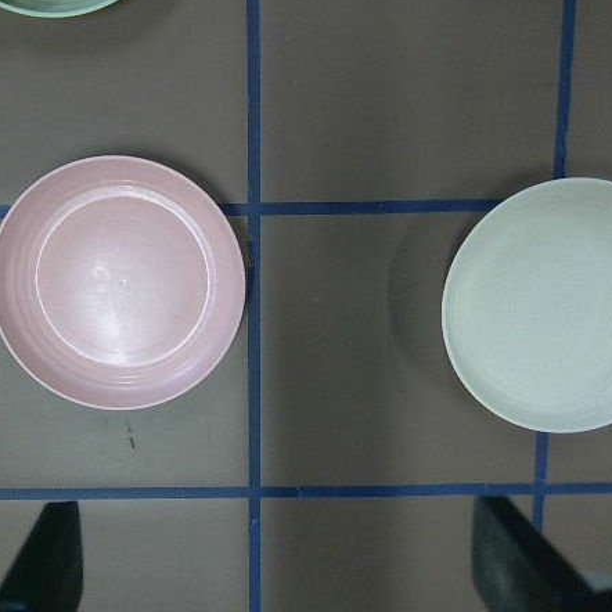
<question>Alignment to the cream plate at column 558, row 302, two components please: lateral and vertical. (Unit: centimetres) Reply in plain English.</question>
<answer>Pointing the fingers straight at the cream plate at column 558, row 302 calls for a shift of 25.6 centimeters to the right and 0.0 centimeters up.</answer>
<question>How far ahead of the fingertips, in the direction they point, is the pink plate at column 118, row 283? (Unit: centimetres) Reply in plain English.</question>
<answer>Depth-wise, along the approach, the pink plate at column 118, row 283 lies in front of the fingers by 37.0 centimeters.</answer>
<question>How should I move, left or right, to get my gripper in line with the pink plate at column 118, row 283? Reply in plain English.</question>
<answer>From the hand's current position, the pink plate at column 118, row 283 is to the left.</answer>
